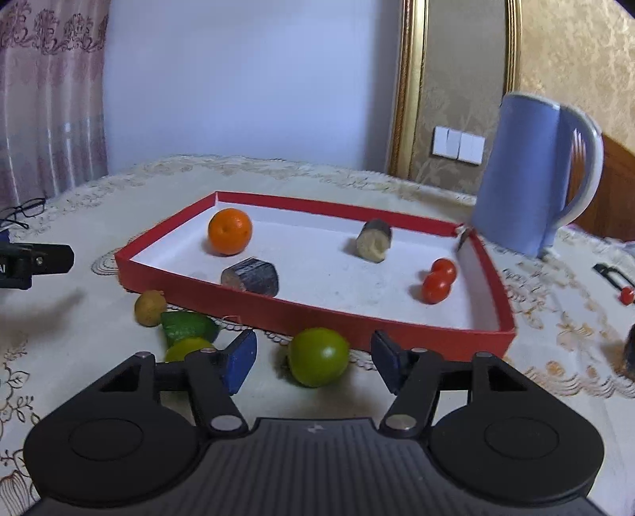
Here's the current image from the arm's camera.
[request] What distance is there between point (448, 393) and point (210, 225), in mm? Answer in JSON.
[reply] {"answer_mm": 250}
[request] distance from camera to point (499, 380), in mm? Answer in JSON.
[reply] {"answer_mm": 74}
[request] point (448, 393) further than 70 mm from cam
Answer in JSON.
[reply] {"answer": true}
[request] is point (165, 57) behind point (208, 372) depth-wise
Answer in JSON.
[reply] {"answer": true}
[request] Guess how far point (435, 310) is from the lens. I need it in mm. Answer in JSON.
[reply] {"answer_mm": 238}
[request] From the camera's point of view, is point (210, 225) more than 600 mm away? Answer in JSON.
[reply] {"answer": false}
